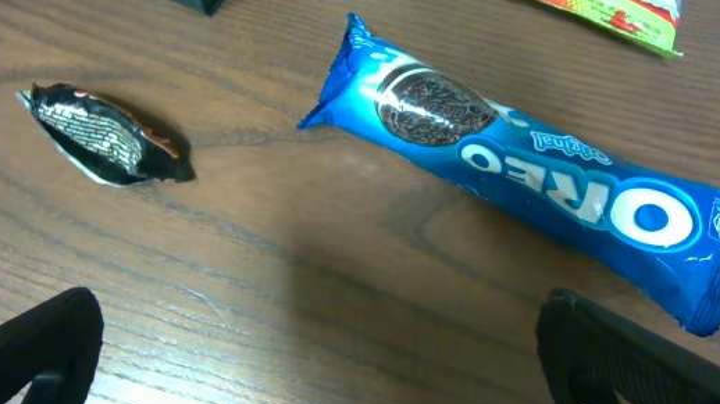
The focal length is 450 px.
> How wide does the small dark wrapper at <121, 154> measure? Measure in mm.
I'd estimate 33 mm.
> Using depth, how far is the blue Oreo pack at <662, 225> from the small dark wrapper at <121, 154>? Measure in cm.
Straight line: 21.1 cm.
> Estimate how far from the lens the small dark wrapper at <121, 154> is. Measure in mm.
Its depth is about 189 mm.
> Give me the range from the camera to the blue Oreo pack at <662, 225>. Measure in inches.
It's 6.4 in away.
